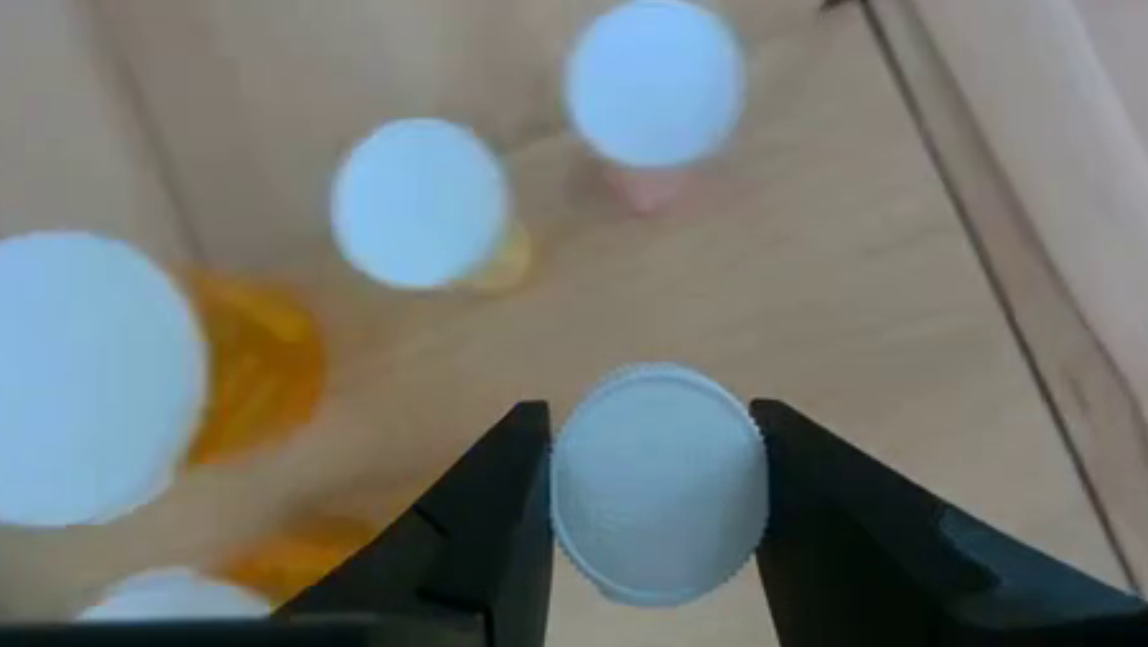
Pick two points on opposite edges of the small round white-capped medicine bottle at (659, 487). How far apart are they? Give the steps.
True span ~ 2.7 cm
Edge pixels: (659, 362), (659, 604)
Span in pixels = 604 - 362 = 242 px
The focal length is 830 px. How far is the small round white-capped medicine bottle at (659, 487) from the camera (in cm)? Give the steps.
Distance from the camera = focal length * true span / span in pixels = 830 * 2.7 / 242 = 9.3 cm
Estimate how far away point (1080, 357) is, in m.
0.219
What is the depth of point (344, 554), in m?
0.181
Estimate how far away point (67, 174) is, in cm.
24.2
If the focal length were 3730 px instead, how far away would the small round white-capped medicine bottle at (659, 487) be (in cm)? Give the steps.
Distance from the camera = focal length * true span / span in pixels = 3730 * 2.7 / 242 = 41.6 cm
